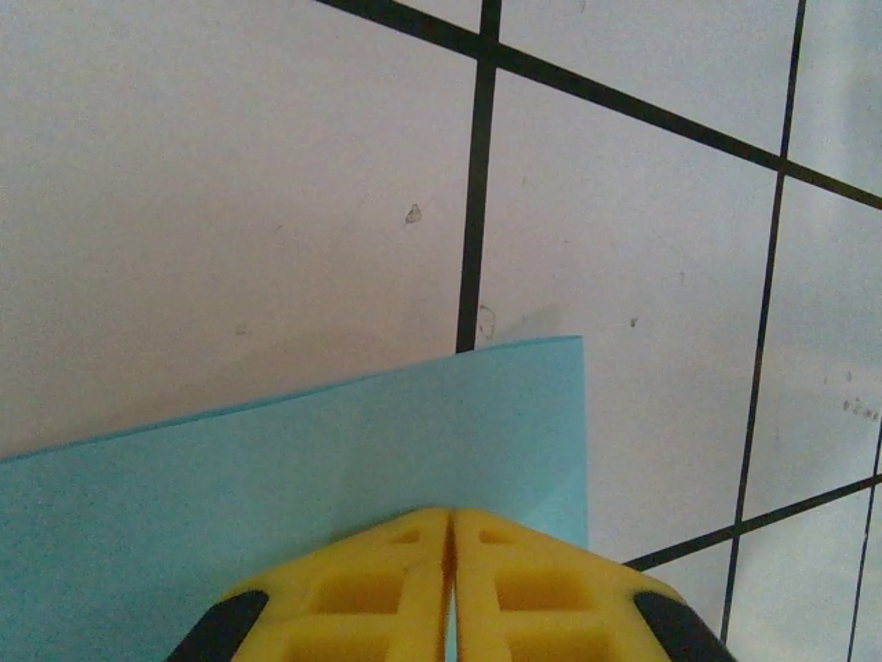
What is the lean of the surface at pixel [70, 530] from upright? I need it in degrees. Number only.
88
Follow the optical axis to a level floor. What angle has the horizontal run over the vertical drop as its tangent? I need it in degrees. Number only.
34
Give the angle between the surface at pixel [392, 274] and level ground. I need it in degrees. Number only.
0
